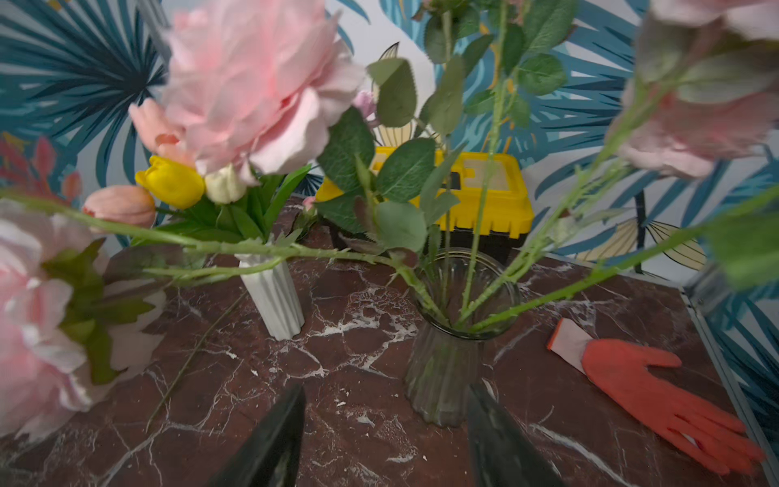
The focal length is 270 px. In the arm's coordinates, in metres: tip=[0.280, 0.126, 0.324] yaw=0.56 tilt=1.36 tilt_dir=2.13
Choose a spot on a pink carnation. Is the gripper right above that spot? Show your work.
Pink carnation: pixel (263, 82)
Spot straight below the gripper: below the picture
Offset right in the picture: about -0.036 m
Offset up in the picture: about 0.051 m
Picture right, in the arm's axes = (cos(yaw), sin(yaw)) = (cos(0.56), sin(0.56)) = (0.847, 0.531)
Picture up, in the arm's axes = (-sin(yaw), cos(yaw)) = (-0.531, 0.847)
Move = offset right * picture right + offset up * picture up = -0.036 * (0.847, 0.531) + 0.051 * (-0.531, 0.847) = (-0.058, 0.024) m
New position = tip + move = (0.280, 0.126) + (-0.058, 0.024) = (0.222, 0.150) m
Distance to move = sqrt((-0.058)^2 + 0.024^2) = 0.063 m
Lined up (within 0.02 m)? 0.063 >= 0.02, so no
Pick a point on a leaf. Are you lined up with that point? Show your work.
Leaf: pixel (409, 164)
Spot straight below the gripper: below the picture
Offset right in the picture: about 0.014 m
Offset up in the picture: about 0.103 m
Picture right, in the arm's axes = (cos(yaw), sin(yaw)) = (cos(0.56), sin(0.56)) = (0.847, 0.531)
Picture up, in the arm's axes = (-sin(yaw), cos(yaw)) = (-0.531, 0.847)
Move = offset right * picture right + offset up * picture up = 0.014 * (0.847, 0.531) + 0.103 * (-0.531, 0.847) = (-0.043, 0.095) m
New position = tip + move = (0.280, 0.126) + (-0.043, 0.095) = (0.237, 0.221) m
Distance to move = sqrt((-0.043)^2 + 0.095^2) = 0.104 m
Lined up (within 0.02 m)? 0.104 >= 0.02, so no
